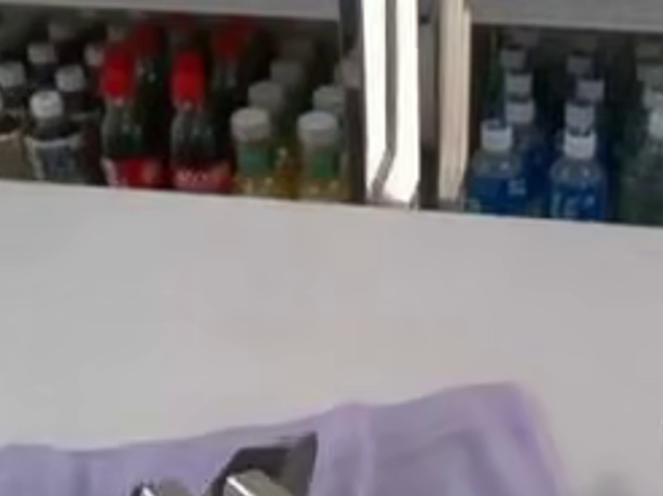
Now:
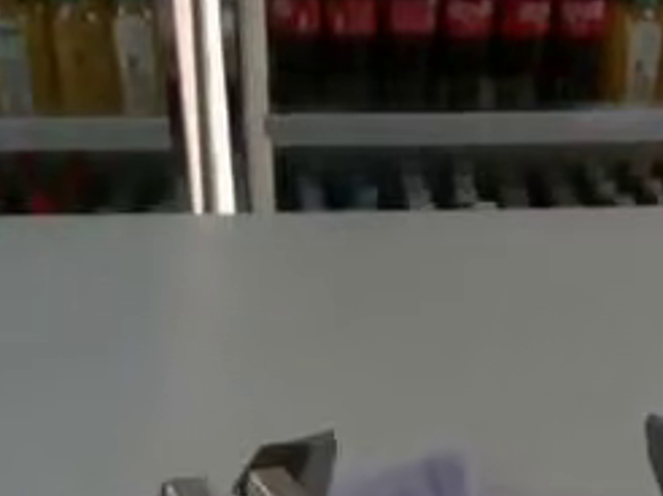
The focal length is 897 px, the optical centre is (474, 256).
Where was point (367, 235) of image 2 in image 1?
[652, 295]
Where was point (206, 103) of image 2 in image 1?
out of view
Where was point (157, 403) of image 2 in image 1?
out of view
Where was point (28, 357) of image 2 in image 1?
out of view
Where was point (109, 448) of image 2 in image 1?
out of view
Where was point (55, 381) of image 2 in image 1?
out of view
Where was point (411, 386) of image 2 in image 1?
out of view
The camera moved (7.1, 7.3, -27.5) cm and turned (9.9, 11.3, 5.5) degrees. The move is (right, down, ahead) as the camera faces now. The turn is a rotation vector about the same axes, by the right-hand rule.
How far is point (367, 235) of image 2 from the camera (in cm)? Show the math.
In image 1: (652, 295)
Lens distortion: small
Corrected for the turn = (652, 295) rotated by (-9.9, -11.3, -5.5) degrees = (485, 442)
Parallax in y = 442 - 235 = 207 px
Pixels from centre = 442 - 256 = 186 px
Depth = (focal length · move down - pixels from centre · move ahead) / parallax = (897 · 7.3 - 186 · (-27.5)) / 207 = (6548.1 - (-5115)) / 207 = 11663.1 / 207 = 56.3 cm
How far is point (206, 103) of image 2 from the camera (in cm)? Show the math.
In image 1: out of view, so can't triangulate
Depth by eye ≈ 96.9 cm
